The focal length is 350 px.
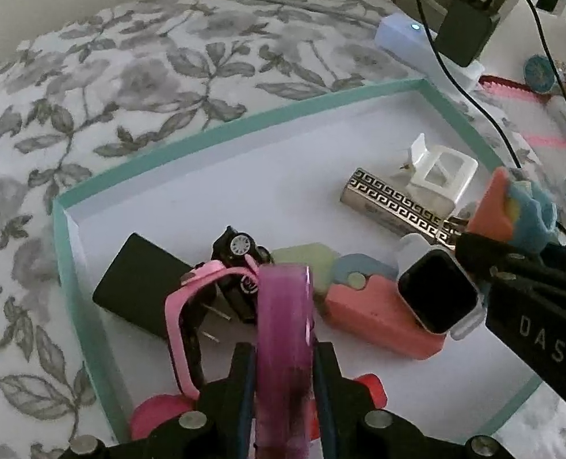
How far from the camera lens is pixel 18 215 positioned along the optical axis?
20.1 centimetres

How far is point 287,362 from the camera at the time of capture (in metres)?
0.110

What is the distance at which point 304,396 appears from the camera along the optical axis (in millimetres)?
108

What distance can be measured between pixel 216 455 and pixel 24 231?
214mm

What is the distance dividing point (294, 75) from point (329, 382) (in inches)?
10.34

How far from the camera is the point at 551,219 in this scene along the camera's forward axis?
0.395 feet

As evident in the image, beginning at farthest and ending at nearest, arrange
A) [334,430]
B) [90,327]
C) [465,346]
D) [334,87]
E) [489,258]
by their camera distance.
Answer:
[334,87] → [465,346] → [90,327] → [489,258] → [334,430]

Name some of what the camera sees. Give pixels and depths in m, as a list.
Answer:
- shallow teal-rimmed tray [236,127]: 0.215 m

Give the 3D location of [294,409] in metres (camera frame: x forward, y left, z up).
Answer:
(0.106, -0.004, -0.059)

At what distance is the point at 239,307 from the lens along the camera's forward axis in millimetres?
160

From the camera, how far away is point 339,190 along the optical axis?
0.226 metres

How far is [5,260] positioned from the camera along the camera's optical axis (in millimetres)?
185

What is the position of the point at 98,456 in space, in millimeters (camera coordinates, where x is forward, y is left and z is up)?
(58, 41, -49)

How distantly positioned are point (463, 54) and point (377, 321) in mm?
271

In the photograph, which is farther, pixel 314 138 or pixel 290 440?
pixel 314 138

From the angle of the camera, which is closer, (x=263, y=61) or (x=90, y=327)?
(x=90, y=327)

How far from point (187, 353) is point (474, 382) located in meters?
0.162

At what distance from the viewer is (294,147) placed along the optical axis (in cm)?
24.0
